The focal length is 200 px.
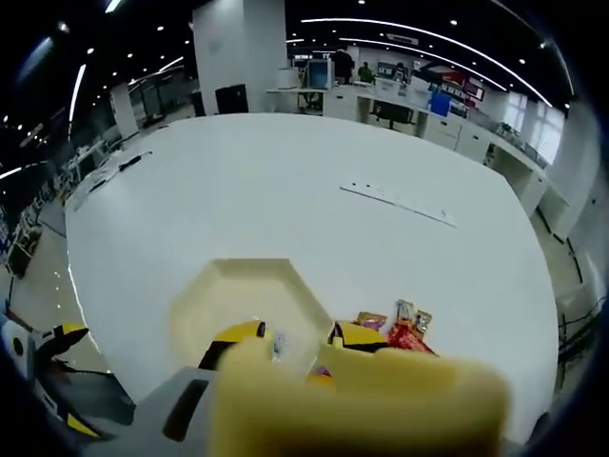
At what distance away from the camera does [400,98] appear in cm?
162.0

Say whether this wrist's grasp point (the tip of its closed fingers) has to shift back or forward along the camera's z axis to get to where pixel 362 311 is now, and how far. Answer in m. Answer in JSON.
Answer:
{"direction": "forward", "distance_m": 0.120}

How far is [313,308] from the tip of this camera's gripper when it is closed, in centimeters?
11.6

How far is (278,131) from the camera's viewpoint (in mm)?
749

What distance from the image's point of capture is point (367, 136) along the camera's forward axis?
2.328ft

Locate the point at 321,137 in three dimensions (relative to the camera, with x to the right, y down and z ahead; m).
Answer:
(0.075, -0.358, 0.686)

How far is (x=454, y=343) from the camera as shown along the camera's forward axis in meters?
0.197

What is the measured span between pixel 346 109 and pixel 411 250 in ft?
6.948

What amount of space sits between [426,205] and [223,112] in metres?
2.711

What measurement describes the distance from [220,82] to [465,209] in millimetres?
3108

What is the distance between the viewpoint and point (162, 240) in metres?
0.353

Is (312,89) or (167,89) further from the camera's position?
(167,89)

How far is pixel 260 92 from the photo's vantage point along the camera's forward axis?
2247 millimetres

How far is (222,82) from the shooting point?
6.800ft

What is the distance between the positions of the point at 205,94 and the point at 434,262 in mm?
3436

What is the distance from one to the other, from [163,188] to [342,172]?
527 millimetres

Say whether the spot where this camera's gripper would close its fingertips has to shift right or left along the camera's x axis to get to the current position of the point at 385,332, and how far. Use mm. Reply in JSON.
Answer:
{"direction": "right", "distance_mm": 101}

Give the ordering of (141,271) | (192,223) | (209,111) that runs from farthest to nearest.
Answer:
1. (209,111)
2. (192,223)
3. (141,271)

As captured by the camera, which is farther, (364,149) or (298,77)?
(298,77)

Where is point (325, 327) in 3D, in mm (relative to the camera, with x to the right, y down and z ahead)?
(29, 111, 217)

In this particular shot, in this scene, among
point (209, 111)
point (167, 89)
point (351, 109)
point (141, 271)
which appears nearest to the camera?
point (141, 271)

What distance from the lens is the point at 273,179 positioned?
19.07 inches

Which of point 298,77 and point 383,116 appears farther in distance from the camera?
point 383,116

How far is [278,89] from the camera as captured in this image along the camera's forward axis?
2016 mm

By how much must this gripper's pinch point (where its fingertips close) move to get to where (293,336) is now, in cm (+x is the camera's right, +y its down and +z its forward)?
(-2.1, 7.2, 9.9)

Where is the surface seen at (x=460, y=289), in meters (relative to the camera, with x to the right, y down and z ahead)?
(0.273, 0.097, 0.256)

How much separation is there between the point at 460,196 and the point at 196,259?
2.199 feet
